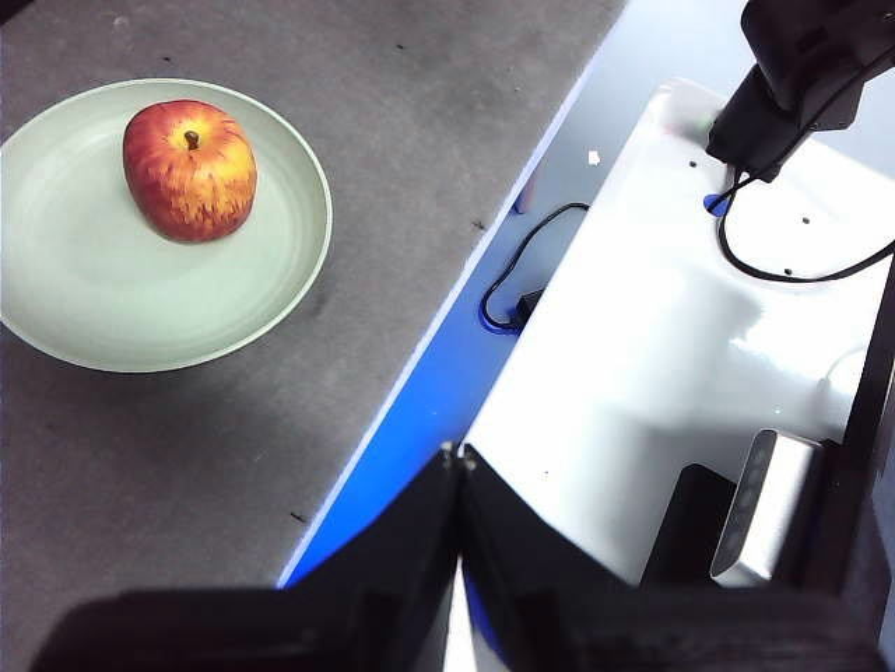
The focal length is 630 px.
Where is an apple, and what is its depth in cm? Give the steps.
Pixel: (190, 174)
Endpoints: (179, 99), (201, 239)
Apparent size = √((201 - 179)² + (239 - 99)²) = 142 px
Real size ≈ 7.7 cm
Depth = focal length × real size / apparent size = 630 × 7.7 / 142 = 34.2 cm
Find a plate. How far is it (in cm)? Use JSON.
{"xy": [106, 294], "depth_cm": 36.2}
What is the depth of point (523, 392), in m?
0.384
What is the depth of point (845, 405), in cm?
41.2
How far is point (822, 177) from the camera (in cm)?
47.5
